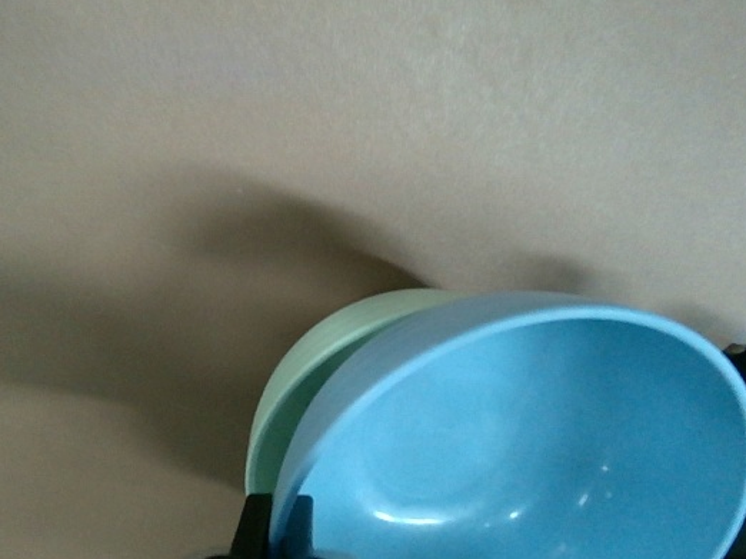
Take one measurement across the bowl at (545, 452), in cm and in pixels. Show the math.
Physical span ~ 12.1 cm
Edge pixels: (322, 386), (736, 531)
Span in the image = sqrt((736 - 322)**2 + (531 - 386)**2) = 439 px
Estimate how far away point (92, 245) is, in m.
0.20
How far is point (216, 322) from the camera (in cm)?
22.2
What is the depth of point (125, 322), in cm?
21.4
